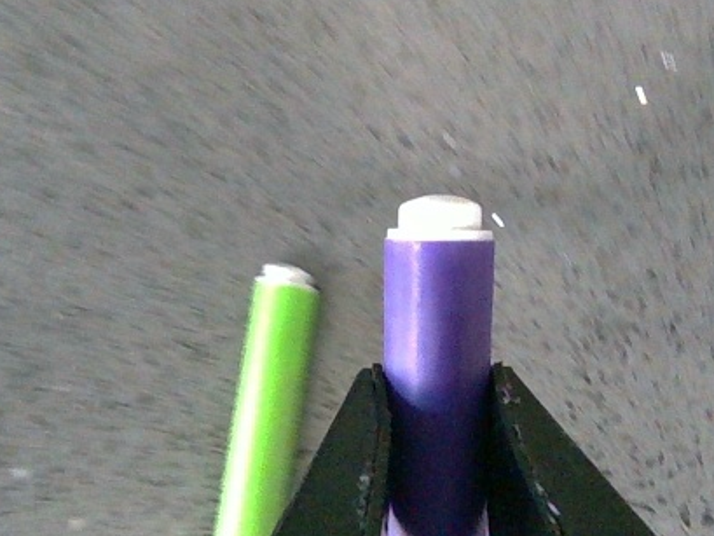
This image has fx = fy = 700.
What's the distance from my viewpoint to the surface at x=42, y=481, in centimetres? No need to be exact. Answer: About 19 centimetres.
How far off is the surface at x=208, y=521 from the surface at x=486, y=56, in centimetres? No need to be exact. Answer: About 15 centimetres.
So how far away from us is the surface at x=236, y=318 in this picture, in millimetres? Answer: About 194 millimetres.
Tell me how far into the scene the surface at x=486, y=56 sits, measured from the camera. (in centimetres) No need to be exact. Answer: About 20 centimetres.
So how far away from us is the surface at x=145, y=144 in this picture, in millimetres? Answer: About 208 millimetres.
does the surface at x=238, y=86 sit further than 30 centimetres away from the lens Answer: No.
